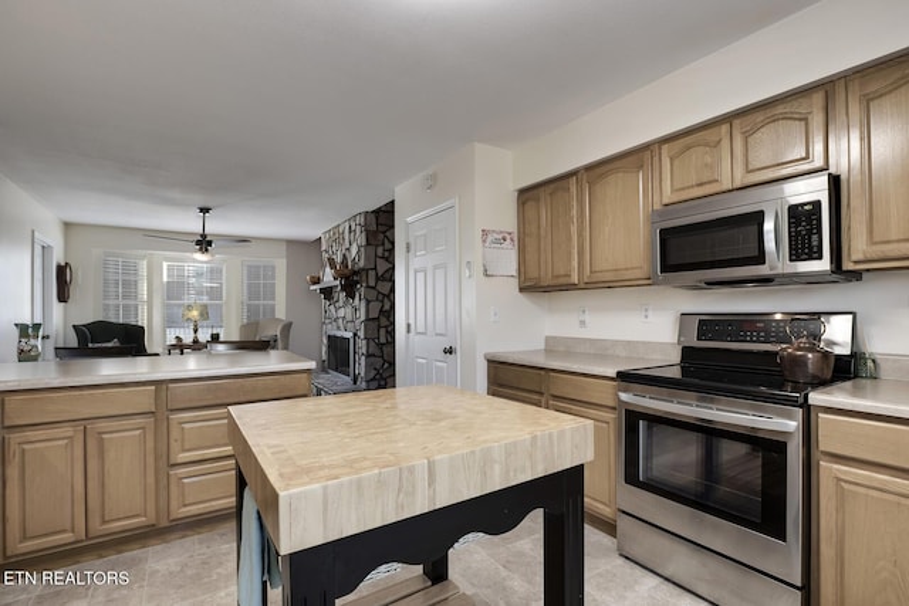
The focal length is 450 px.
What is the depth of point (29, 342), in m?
3.677
